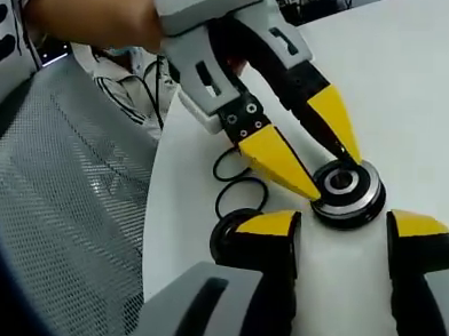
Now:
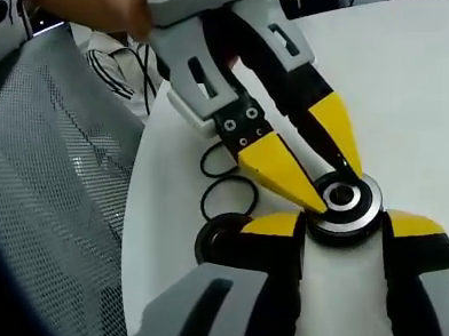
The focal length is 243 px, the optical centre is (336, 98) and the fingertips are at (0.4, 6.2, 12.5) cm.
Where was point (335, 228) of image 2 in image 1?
[335, 211]
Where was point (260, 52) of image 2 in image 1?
[263, 53]
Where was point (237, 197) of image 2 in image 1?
[249, 195]
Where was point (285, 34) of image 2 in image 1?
[285, 36]
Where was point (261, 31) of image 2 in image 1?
[263, 35]
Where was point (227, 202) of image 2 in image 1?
[239, 201]
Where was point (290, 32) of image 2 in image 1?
[289, 34]
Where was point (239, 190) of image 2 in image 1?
[251, 189]
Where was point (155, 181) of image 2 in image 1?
[173, 188]
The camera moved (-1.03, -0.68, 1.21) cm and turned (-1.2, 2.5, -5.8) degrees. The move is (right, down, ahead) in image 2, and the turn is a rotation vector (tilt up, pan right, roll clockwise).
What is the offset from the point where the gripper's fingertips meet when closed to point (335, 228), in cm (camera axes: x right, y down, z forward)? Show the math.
In image 1: (335, 211)
Lens distortion: too large to triangulate
Depth by eye ≈ 10.4 cm
Right of the camera ≈ 0.0 cm
Down from the camera ≈ 6.2 cm
Offset = (right, down, depth) − fingertips = (0.0, 6.2, 10.4) − (0.4, 6.2, 12.5) = (-0.4, 0.0, -2.1) cm
If I closed now, would that point be between the fingertips? yes
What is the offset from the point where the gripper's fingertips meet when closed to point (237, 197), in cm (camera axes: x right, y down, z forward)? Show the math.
In image 1: (249, 195)
Lens distortion: too large to triangulate
Depth by eye ≈ 14.4 cm
Right of the camera ≈ -6.6 cm
Down from the camera ≈ 6.6 cm
Offset = (right, down, depth) − fingertips = (-6.6, 6.6, 14.4) − (0.4, 6.2, 12.5) = (-7.0, 0.4, 1.9) cm
If I closed now, would that point be between the fingertips? no
